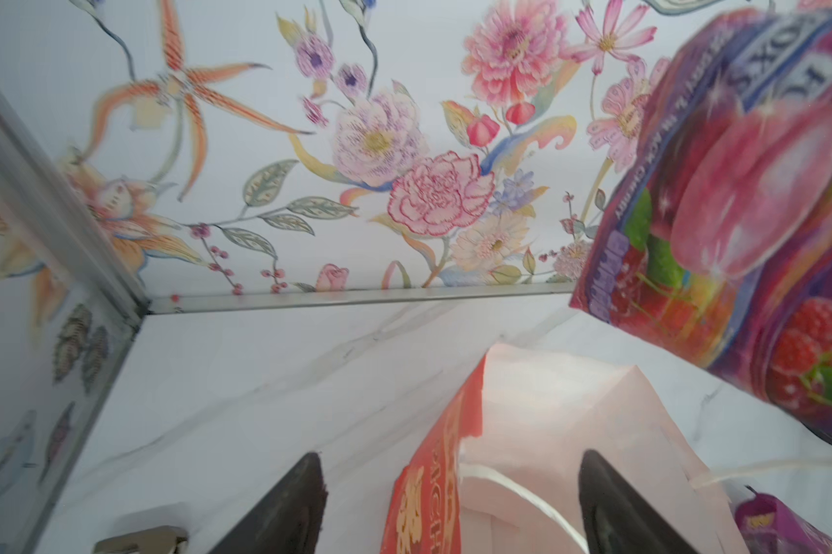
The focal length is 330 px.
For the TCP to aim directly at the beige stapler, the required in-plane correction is ten inches to the left and nine inches down.
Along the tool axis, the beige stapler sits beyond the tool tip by four inches.
